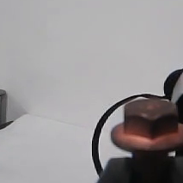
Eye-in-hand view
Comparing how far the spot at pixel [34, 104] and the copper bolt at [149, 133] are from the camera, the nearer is the copper bolt at [149, 133].
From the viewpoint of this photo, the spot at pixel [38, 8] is 95 cm away.
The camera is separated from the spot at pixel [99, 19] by 89 cm.
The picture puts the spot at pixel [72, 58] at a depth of 93 cm.
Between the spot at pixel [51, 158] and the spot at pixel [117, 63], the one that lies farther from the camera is the spot at pixel [117, 63].
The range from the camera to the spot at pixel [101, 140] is 88 cm.
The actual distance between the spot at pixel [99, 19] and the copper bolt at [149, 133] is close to 80 cm.
